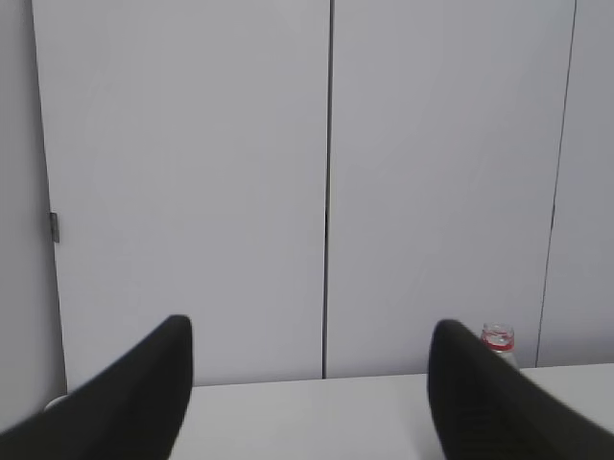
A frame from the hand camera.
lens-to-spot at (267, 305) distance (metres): 0.635
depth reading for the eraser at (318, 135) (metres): not in frame
